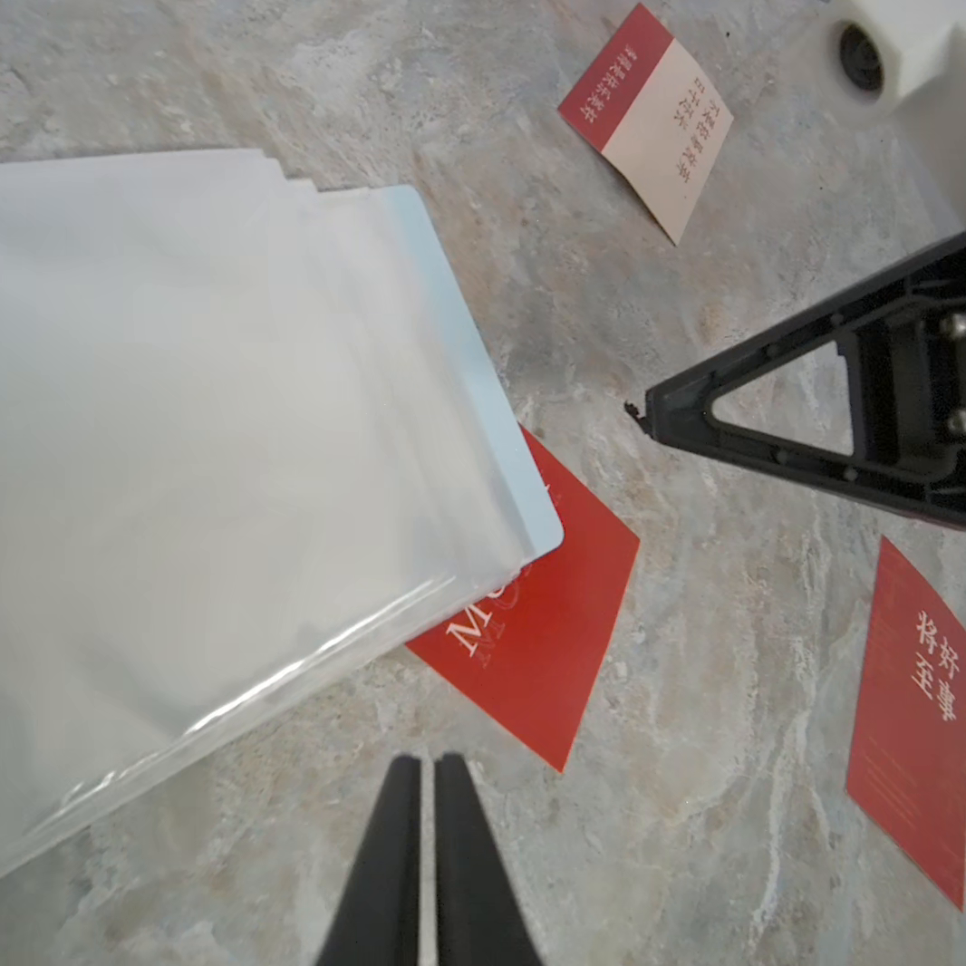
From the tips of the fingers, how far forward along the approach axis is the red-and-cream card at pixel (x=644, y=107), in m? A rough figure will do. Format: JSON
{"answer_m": 0.33}

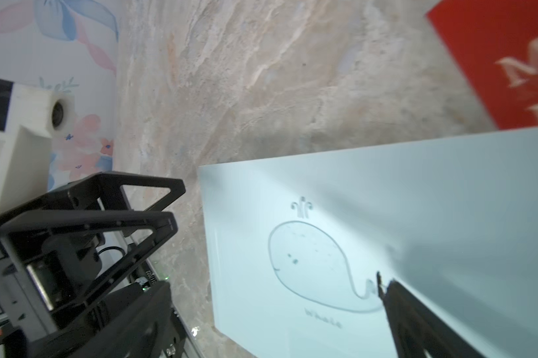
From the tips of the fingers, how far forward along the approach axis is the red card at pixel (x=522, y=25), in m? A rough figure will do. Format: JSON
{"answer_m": 0.05}

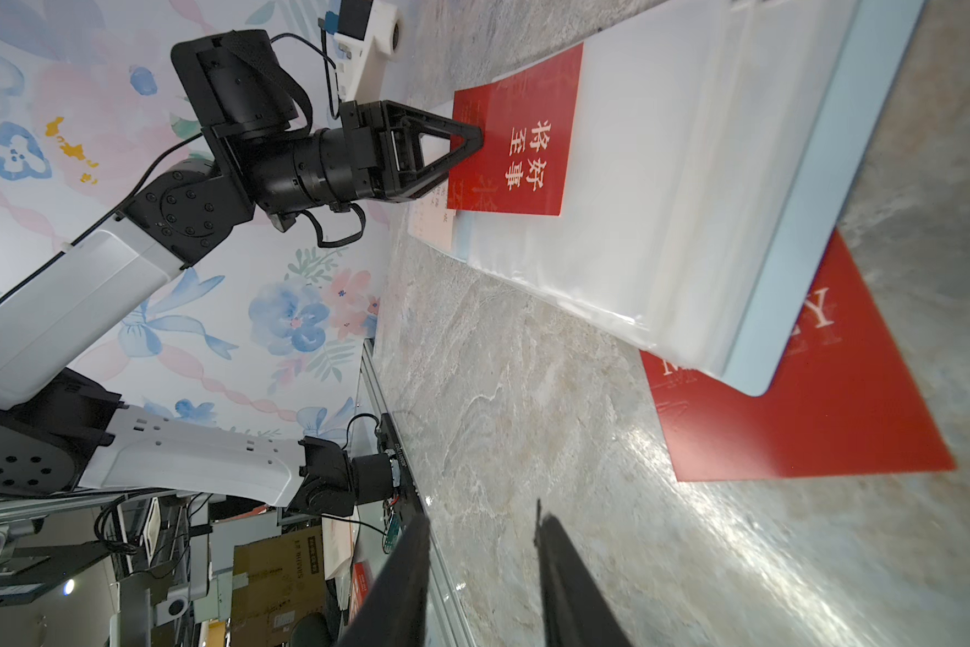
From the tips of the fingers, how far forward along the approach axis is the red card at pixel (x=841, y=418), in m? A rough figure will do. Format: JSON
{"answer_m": 0.04}

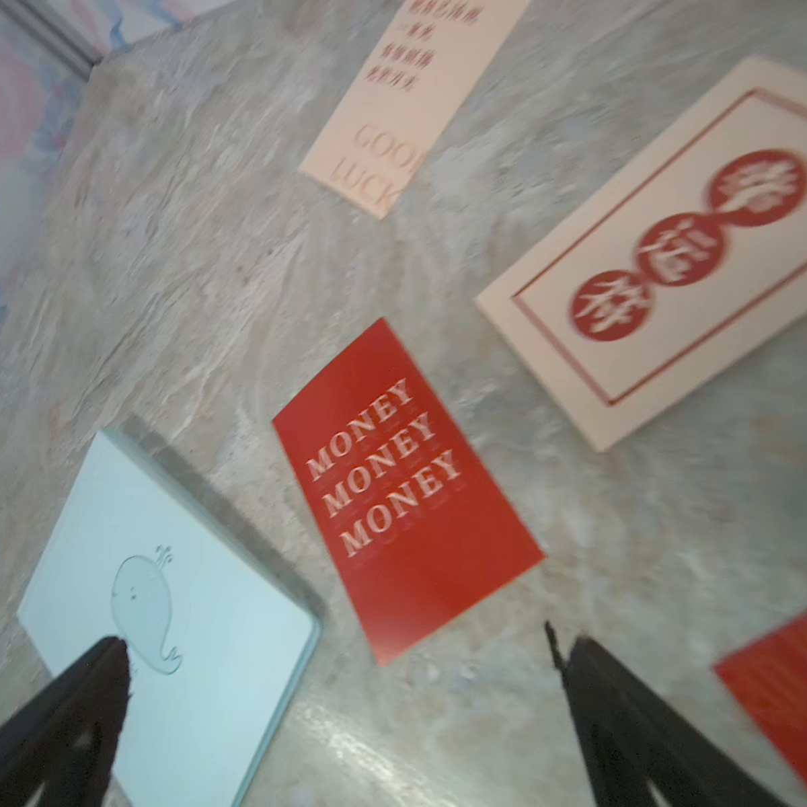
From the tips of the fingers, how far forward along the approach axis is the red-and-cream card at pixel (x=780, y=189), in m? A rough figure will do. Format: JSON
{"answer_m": 0.13}

